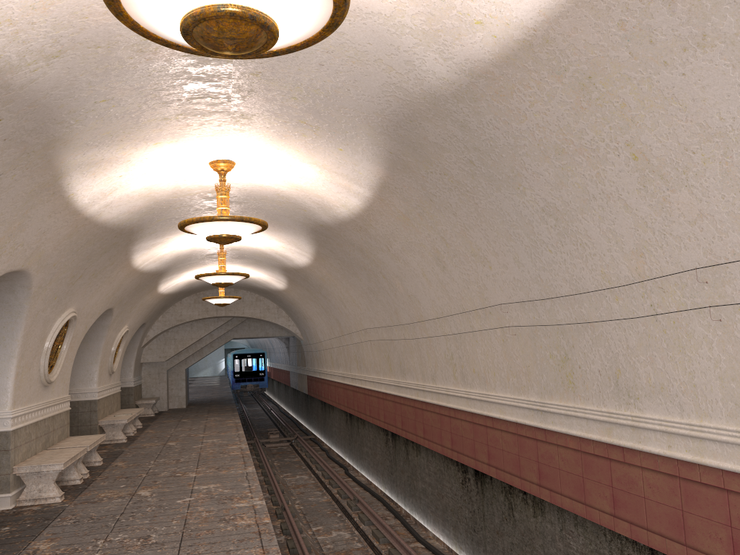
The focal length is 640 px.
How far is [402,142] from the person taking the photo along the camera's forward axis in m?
5.66

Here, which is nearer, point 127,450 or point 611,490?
point 611,490

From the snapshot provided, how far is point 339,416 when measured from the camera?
56.0 feet

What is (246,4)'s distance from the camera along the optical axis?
2473 mm

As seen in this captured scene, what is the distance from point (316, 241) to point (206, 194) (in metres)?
2.37

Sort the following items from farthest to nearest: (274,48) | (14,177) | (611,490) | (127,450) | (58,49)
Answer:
(127,450) → (14,177) → (611,490) → (58,49) → (274,48)

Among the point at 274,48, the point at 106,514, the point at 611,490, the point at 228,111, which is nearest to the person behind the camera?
the point at 274,48

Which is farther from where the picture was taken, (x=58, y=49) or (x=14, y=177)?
(x=14, y=177)

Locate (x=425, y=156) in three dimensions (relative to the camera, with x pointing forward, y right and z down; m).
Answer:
(5.67, 0.49, -1.07)

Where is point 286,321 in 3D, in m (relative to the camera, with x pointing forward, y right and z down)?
(21.69, -2.82, 1.48)

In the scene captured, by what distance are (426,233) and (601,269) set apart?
8.90 feet

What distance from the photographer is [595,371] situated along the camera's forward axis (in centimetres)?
511

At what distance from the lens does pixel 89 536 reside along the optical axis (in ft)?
21.8

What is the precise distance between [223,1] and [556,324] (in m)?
4.06

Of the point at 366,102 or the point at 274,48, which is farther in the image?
the point at 366,102

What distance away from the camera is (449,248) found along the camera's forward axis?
6.89 m

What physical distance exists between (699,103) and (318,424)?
741 inches

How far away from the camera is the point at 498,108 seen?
4.40 meters

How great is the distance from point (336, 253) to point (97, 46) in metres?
6.59

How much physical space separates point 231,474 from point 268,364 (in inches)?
1220

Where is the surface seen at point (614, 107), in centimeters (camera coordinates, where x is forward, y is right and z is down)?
(364, 139, -97)

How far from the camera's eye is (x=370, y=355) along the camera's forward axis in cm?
1270

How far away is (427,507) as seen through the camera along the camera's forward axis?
985 cm
